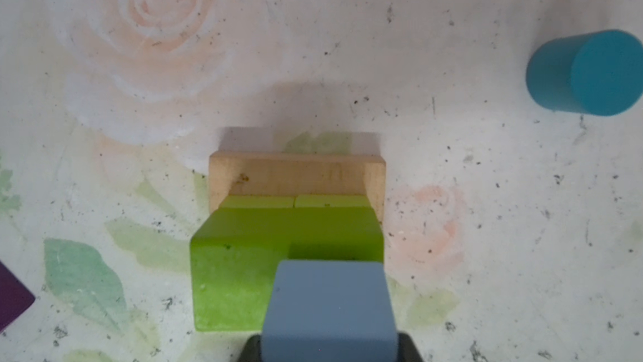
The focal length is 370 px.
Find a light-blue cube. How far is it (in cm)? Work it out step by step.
Pixel: (330, 339)
Endpoints: (261, 349), (396, 352)
Size in pixels = sqrt((396 - 261)^2 + (352 - 349)^2) = 135 px
Actual size: about 3.0 cm
Depth = focal length * actual size / size in pixels = 370 * 3.0 / 135 = 8.2 cm
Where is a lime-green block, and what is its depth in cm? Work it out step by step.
Pixel: (308, 200)
Endpoints: (294, 201), (368, 201)
Size in pixels = 368 - 294 = 74 px
Actual size: about 2.9 cm
Depth = focal length * actual size / size in pixels = 370 * 2.9 / 74 = 14.5 cm
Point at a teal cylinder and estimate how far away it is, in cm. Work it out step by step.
Pixel: (586, 73)
Endpoints: (581, 35), (594, 114)
Size in pixels = sqrt((594 - 581)^2 + (114 - 35)^2) = 80 px
Actual size: about 2.8 cm
Depth = focal length * actual size / size in pixels = 370 * 2.8 / 80 = 12.9 cm
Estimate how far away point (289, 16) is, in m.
0.16
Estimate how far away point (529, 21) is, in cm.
16.5
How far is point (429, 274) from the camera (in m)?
0.18
